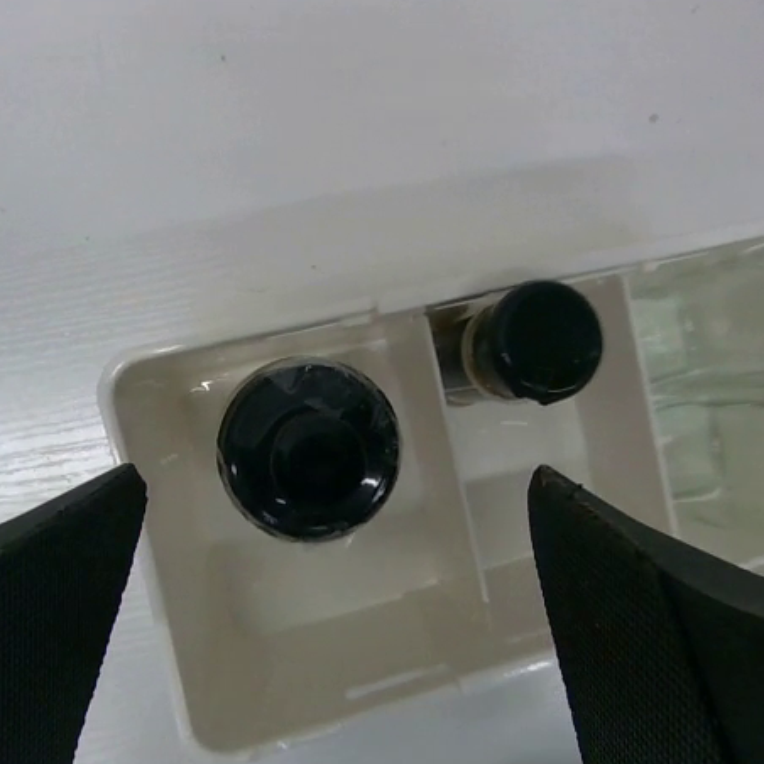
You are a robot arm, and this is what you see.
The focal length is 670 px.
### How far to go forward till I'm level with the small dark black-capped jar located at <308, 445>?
I'd say 0.7 inches.

